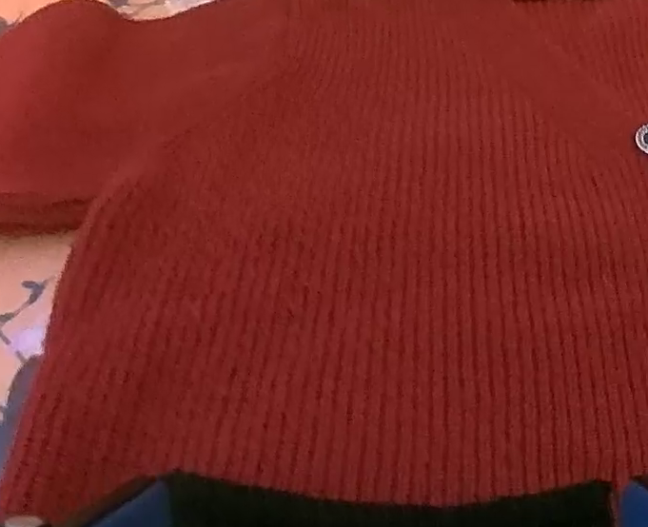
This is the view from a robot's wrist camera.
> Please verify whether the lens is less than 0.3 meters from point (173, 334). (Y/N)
Y
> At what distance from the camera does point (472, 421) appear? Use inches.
The camera is 7.3 inches from point (472, 421).
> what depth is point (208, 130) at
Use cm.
27.2 centimeters from the camera.
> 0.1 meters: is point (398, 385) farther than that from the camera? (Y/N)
Y
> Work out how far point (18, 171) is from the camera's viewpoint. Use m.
Somewhere near 0.262 meters.
